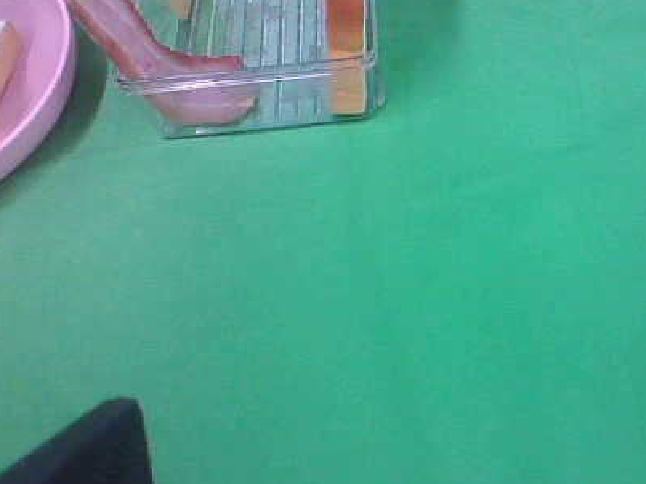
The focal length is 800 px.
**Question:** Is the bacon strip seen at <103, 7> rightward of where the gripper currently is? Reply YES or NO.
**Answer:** NO

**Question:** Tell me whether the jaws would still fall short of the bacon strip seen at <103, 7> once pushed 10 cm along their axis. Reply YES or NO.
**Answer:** YES

